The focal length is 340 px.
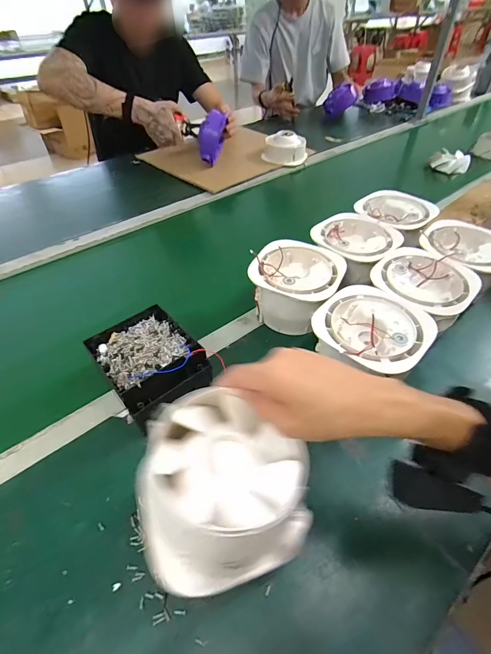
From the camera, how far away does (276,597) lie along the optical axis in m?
0.323

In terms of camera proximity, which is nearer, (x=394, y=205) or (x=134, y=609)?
(x=134, y=609)

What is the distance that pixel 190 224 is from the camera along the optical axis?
114.7 cm

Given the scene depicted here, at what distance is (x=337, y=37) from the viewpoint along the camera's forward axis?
1.700m

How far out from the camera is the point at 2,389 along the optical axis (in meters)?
0.872

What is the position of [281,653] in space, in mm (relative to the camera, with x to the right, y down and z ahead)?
(33, 293, 300)

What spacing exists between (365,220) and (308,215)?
49.92 inches

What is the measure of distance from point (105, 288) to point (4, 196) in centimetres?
35.3

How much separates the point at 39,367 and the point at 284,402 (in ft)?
3.031

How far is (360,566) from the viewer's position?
0.341 m

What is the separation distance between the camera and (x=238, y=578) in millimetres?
273

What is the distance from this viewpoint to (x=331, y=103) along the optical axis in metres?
1.439

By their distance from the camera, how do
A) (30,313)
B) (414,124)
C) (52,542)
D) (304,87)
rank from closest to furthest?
(52,542) < (30,313) < (414,124) < (304,87)

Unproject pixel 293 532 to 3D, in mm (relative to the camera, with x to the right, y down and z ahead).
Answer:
(40, 170, 276)

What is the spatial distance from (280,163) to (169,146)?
0.357 metres

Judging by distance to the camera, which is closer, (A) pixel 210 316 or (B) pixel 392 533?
(B) pixel 392 533

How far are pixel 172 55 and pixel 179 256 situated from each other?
0.744 metres

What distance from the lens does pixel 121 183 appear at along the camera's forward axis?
1073 millimetres

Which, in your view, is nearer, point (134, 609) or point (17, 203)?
point (134, 609)

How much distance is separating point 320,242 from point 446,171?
829 mm

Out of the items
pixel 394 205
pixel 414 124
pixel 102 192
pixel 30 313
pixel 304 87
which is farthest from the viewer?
pixel 304 87

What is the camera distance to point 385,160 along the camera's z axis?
62.98 inches

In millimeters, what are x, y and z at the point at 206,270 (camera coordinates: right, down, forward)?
(-144, -209, 1231)
